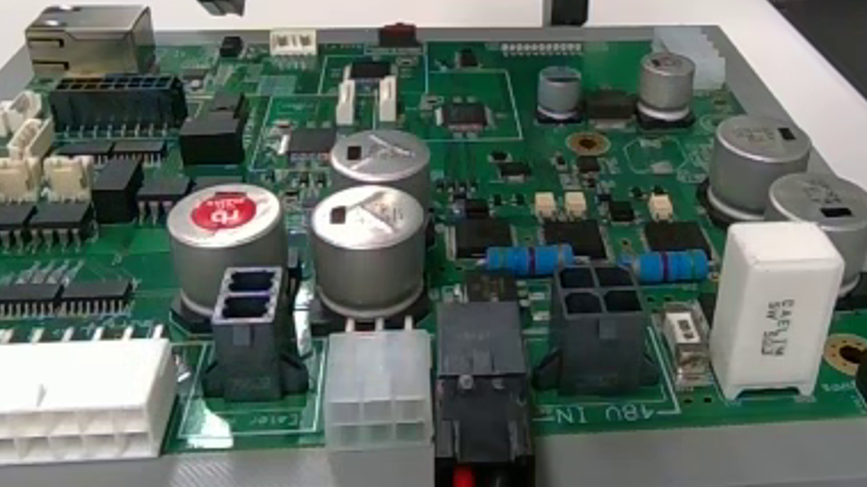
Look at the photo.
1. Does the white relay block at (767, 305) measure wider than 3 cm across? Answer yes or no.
no
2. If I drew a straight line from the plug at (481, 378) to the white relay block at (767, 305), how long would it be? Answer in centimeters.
4 cm
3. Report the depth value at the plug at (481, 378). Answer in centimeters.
12 cm
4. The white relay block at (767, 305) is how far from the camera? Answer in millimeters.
124 mm
